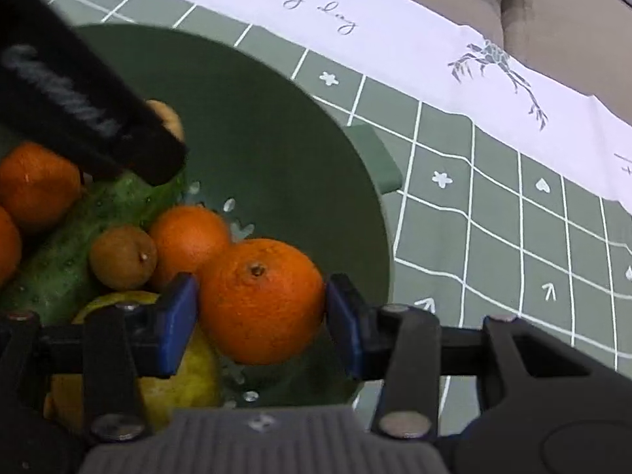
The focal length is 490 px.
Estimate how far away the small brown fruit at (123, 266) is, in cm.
19.1
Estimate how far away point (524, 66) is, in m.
0.453
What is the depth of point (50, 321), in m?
0.171
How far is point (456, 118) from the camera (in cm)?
35.9
